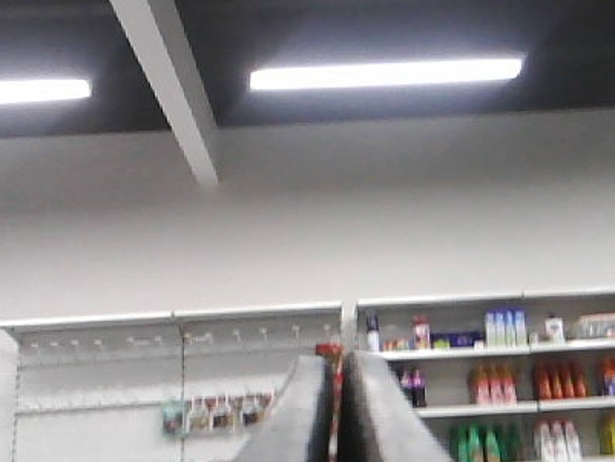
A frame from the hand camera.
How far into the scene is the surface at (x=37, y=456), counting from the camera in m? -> 4.32 m
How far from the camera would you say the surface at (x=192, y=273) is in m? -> 4.61 m
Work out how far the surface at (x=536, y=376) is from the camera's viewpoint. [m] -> 4.15 m
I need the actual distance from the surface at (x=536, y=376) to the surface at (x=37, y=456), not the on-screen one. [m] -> 2.78 m
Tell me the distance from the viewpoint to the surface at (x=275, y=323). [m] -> 4.34 m
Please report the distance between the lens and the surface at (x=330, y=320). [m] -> 4.32 m
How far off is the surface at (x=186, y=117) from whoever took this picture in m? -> 3.93 m
